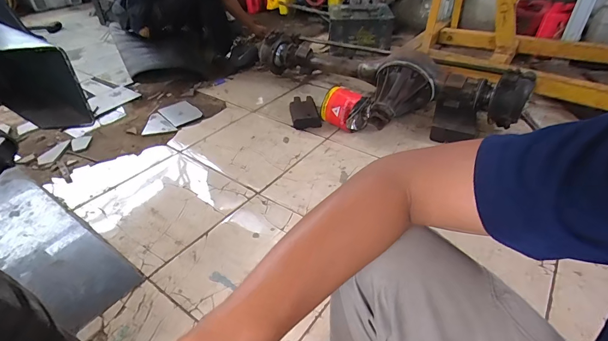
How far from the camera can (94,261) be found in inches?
36.21

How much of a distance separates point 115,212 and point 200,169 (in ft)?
1.008

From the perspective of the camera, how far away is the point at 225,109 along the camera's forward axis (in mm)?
1565

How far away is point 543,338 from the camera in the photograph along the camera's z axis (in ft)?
1.027

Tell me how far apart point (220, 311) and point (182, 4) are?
170.3 cm

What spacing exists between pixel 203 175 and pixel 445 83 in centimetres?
100.0

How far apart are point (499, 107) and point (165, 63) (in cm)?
154.3

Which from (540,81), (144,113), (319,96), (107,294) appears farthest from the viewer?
(319,96)

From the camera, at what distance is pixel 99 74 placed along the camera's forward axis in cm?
190.1

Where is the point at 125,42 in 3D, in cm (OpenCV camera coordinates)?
(-86.7, -62.5, 167.9)

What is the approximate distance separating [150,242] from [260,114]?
2.507 ft

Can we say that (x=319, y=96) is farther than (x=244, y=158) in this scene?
Yes

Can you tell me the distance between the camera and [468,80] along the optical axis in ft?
4.499

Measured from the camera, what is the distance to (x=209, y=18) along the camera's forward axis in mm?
1697

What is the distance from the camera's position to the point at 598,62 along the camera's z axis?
1.610 metres

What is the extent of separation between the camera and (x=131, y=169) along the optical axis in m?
1.233

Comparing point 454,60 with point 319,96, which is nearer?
point 454,60

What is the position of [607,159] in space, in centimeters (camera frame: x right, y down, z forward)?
(18.8, -0.7, 21.4)

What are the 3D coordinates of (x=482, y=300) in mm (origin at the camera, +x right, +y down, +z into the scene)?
(160, 116, 309)

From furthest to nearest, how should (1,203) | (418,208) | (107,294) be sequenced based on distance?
(1,203)
(107,294)
(418,208)

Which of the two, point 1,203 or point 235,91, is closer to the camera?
point 1,203

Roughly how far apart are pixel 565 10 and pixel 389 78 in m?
1.075

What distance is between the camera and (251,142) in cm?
137.6
